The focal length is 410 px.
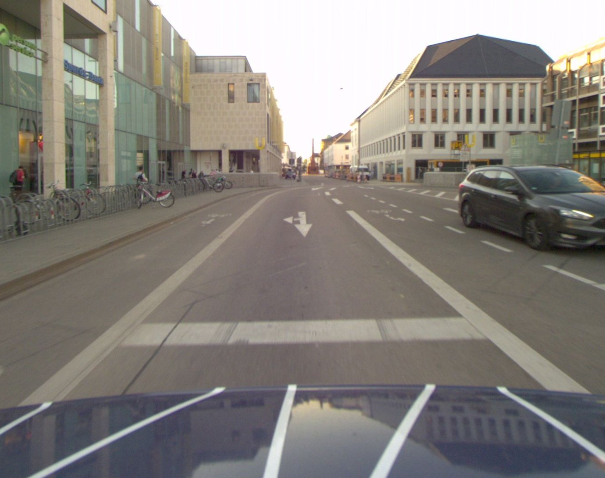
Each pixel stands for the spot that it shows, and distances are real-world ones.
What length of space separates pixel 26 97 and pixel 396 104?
47.8 metres

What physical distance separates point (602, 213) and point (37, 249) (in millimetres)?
10464

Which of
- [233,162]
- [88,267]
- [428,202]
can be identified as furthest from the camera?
[233,162]

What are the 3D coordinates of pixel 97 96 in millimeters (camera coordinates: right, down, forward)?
(-14127, -9810, 26623)

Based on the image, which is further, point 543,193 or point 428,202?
point 428,202

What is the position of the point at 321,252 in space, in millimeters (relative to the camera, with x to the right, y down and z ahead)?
(355, 231, 7994)

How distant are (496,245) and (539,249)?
3.85ft

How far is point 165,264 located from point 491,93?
54.2 m

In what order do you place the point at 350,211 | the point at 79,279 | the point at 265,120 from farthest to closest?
the point at 265,120 > the point at 350,211 > the point at 79,279

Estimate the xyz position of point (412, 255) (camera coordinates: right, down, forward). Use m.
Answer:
(2.00, 0.27, 7.60)

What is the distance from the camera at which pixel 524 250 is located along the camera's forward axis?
7.77m

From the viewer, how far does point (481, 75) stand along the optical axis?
50504 millimetres

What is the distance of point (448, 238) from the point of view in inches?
360

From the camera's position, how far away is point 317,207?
16.1 meters

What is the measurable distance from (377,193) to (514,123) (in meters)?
37.9

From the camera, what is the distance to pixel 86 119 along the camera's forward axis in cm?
2540

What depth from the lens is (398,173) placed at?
177 feet

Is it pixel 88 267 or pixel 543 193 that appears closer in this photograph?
pixel 88 267

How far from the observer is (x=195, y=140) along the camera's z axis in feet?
168

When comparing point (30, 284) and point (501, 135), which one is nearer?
point (30, 284)

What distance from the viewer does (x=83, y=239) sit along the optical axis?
31.4 ft

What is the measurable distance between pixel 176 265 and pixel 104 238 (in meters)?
3.40

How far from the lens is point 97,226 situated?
11.8 meters
